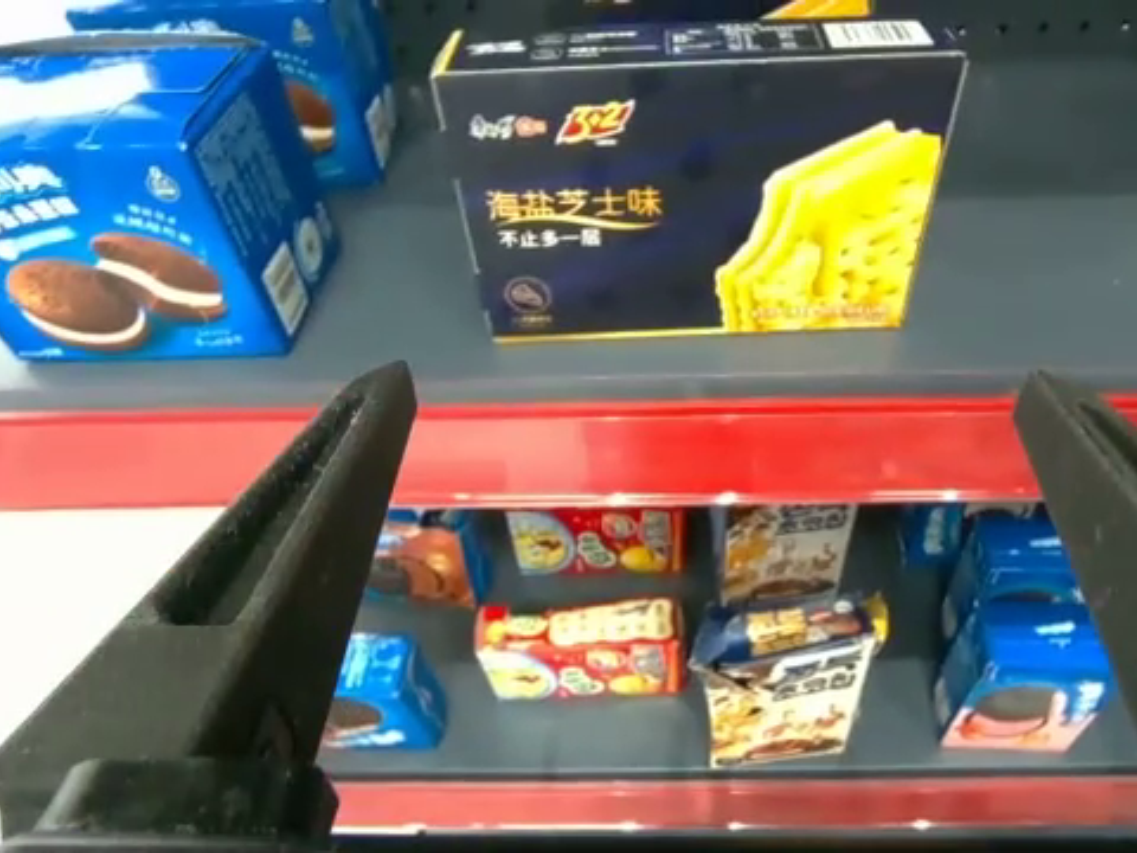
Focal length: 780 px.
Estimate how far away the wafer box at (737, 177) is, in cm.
25.3
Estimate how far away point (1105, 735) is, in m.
0.58
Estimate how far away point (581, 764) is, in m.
0.58
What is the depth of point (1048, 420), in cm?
11.3
